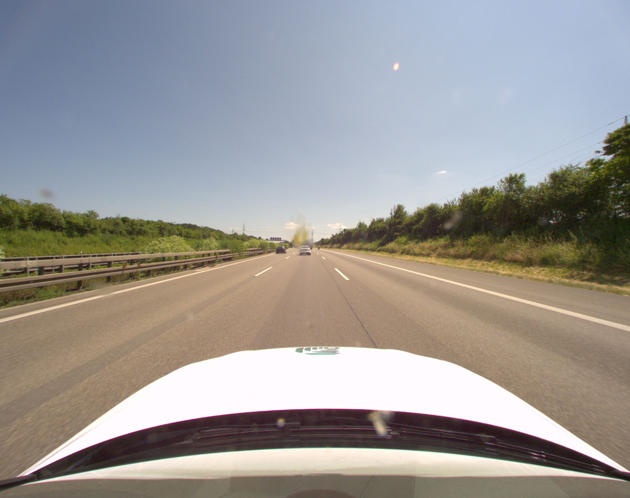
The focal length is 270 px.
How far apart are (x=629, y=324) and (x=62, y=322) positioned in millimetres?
11159

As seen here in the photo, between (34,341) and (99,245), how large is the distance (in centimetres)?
4536

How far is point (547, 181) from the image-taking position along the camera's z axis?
1965cm

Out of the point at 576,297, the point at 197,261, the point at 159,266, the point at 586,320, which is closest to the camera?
the point at 586,320

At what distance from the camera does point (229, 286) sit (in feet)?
33.8

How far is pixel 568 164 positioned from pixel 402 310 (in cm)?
1936

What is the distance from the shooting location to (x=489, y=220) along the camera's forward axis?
2546 centimetres

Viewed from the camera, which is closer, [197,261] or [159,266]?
[159,266]

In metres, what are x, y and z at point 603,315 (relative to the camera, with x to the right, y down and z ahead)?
(6.03, 1.37, 5.73)

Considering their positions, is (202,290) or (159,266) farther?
(159,266)

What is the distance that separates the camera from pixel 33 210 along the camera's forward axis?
3233cm

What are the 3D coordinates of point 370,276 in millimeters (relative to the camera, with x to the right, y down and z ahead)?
(2660, 1289, 13095)

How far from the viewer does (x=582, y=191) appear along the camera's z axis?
15.8 meters

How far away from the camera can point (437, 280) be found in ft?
36.8

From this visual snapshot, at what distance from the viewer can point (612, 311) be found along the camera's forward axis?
5.97 metres

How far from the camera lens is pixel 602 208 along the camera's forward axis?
1568cm

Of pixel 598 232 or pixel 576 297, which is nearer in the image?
pixel 576 297

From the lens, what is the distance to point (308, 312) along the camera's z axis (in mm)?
6138

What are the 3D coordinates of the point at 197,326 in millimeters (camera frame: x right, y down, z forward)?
(-2288, 1471, 5272)

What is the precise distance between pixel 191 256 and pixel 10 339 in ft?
49.7

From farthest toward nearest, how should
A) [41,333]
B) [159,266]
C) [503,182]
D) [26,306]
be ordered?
[503,182] → [159,266] → [26,306] → [41,333]

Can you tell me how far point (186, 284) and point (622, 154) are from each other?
20.3 meters

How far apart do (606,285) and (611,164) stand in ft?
24.9
